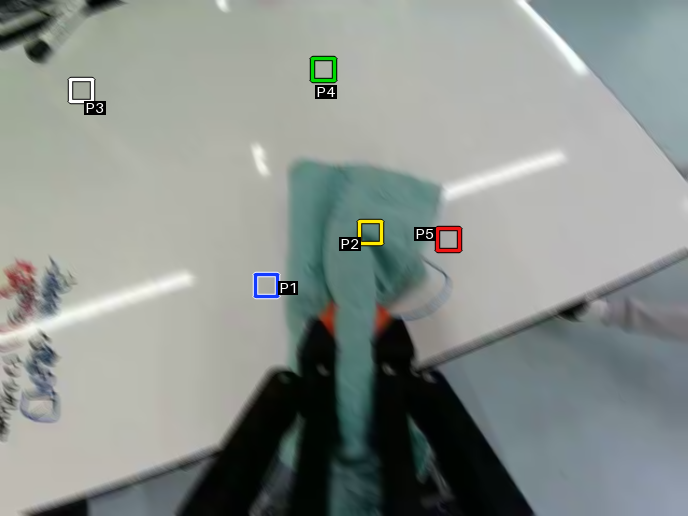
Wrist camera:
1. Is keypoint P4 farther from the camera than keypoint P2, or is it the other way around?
keypoint P4
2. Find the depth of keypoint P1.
about 22.1 centimeters
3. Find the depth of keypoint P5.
about 22.9 centimeters
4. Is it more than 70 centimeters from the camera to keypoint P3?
no
